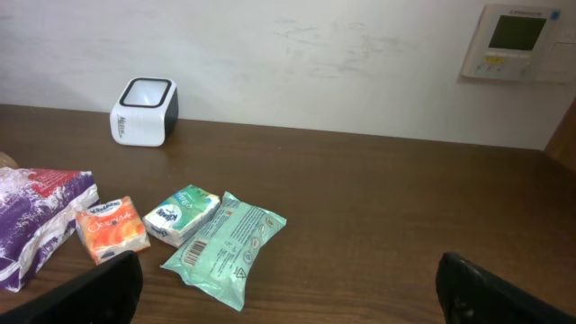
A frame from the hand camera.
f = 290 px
[INFO] hand lateral shift for the green packet at x=212, y=260: left 6.6 cm
[INFO] distance from fingertips to the small orange tissue pack at x=112, y=234: 26.4 cm
[INFO] the green packet at x=212, y=260 camera range: 26.2 cm
